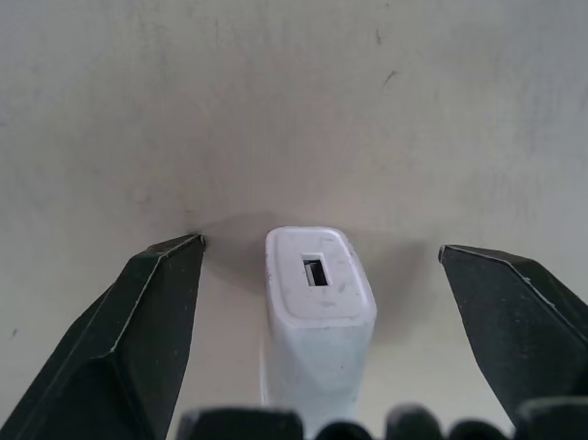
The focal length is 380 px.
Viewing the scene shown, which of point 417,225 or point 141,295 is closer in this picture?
point 141,295

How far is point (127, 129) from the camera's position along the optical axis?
0.293 feet

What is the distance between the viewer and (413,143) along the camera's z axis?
0.327 feet

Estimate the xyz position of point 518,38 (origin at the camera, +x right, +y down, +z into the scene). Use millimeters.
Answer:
(54, -44, 90)

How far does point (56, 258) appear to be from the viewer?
10.3cm

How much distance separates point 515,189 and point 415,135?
3.6cm

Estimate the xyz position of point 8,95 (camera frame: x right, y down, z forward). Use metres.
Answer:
(-0.063, -0.028, 0.083)

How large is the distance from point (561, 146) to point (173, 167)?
10.4 cm

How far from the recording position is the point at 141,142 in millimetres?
91

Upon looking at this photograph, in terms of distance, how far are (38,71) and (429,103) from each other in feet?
0.30

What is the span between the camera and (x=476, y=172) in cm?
10.5

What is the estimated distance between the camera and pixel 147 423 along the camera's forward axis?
2.59 inches

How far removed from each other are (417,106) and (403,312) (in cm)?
6.6

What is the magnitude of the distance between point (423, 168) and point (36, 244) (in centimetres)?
10.5

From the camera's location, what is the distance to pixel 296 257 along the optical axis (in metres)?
0.09

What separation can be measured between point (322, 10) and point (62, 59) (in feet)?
0.19

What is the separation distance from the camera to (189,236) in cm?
8.8

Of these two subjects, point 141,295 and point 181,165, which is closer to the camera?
point 141,295

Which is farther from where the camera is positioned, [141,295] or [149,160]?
[149,160]

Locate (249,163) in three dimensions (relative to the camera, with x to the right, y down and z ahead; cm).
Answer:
(-1.1, -1.4, 9.7)

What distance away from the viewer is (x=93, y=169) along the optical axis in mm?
93
